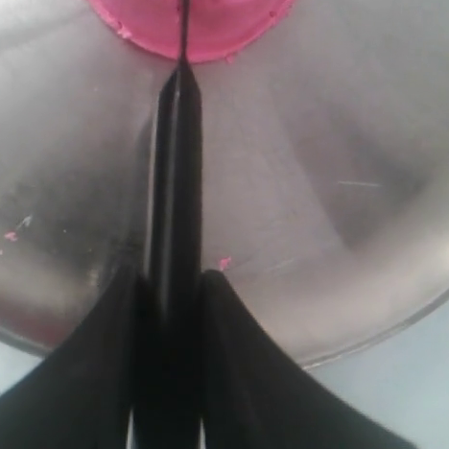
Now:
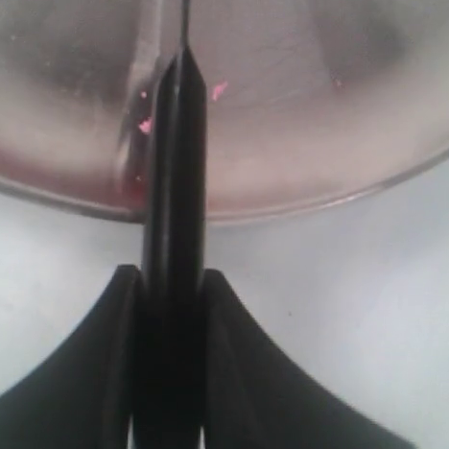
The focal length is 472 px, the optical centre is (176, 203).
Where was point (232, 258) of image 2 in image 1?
hidden
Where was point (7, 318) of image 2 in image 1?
out of view
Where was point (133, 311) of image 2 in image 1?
on the gripper
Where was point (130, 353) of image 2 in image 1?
on the gripper
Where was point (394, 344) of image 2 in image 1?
out of view
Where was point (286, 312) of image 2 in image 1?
out of view
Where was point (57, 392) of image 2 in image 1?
on the gripper
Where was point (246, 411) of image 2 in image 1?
on the gripper
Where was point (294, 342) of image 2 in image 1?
out of view
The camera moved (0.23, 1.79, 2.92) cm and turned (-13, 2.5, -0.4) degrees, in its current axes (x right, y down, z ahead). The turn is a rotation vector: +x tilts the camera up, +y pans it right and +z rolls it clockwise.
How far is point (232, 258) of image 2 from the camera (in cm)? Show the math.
In image 1: hidden, so can't triangulate
Depth ≈ 13.9 cm
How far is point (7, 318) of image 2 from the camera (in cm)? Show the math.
In image 1: out of view, so can't triangulate
Depth ≈ 13.0 cm
